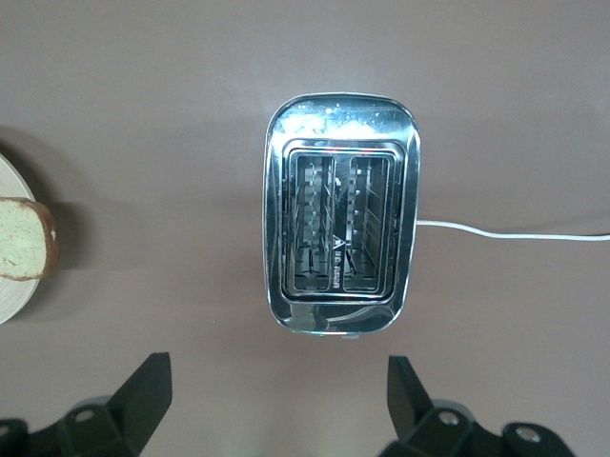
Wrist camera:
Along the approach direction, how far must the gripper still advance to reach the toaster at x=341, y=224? 227 mm
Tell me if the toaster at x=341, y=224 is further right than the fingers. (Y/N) Y
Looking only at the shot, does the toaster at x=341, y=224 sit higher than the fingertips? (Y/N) Y
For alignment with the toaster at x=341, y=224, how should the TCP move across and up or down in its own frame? 49 mm to the right / 40 mm up
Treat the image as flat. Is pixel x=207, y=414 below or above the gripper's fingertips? below
